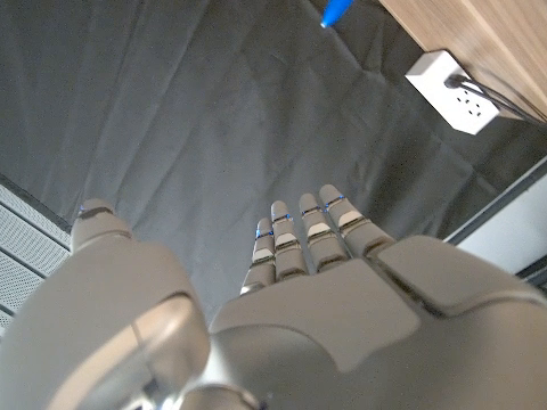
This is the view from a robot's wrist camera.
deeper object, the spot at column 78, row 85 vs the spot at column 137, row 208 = the spot at column 137, row 208
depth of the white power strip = 17.6 inches
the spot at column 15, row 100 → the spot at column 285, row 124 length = 25.8 inches
